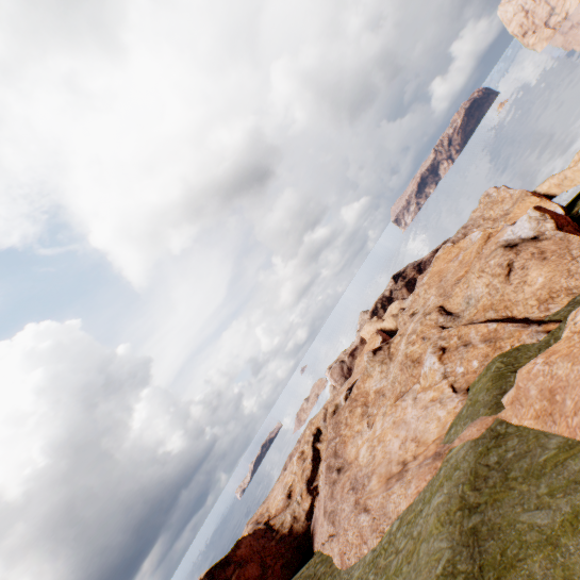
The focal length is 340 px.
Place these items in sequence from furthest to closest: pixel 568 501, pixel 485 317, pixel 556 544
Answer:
pixel 485 317 → pixel 568 501 → pixel 556 544

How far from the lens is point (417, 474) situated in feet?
69.7

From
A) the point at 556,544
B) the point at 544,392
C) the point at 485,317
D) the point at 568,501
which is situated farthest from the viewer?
the point at 485,317

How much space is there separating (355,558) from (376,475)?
5.74m

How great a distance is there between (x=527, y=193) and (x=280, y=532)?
60.3 m

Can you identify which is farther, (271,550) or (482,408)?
(271,550)

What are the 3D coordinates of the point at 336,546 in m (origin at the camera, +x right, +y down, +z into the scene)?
(3.70, 19.57, 26.92)

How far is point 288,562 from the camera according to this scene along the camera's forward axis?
4135 cm

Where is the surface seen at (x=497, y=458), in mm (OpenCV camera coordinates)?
(9024, 7236, 14759)

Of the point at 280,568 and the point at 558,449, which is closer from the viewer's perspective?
the point at 558,449

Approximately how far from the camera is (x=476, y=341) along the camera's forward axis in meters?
26.8

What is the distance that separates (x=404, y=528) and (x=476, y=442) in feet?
20.2

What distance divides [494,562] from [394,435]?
1905 cm

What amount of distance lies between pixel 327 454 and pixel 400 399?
1666 centimetres

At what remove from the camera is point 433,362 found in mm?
29233

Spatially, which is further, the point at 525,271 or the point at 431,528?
the point at 525,271

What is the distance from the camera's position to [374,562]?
19.6 meters

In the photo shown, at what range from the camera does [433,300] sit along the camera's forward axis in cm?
4207

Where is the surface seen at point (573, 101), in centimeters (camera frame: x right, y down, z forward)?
(6265, -4161, 7100)

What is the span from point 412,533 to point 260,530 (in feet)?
135

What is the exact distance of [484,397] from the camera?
20.6 metres

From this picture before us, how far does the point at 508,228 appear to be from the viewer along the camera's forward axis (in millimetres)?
30952

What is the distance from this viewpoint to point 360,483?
96.8 feet
